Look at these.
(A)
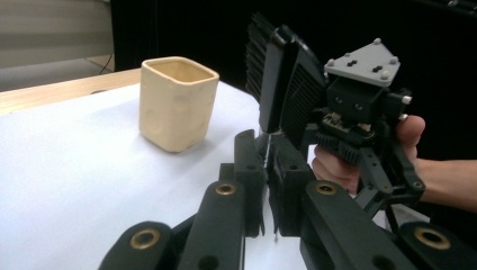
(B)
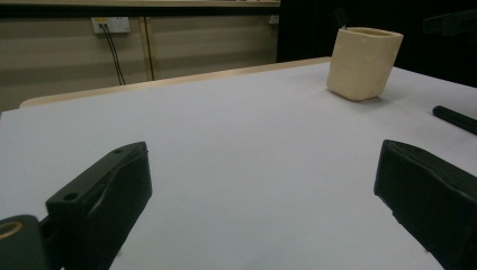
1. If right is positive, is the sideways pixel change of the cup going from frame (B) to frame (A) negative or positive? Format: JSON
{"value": "negative"}
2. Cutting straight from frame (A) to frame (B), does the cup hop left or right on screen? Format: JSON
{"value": "right"}
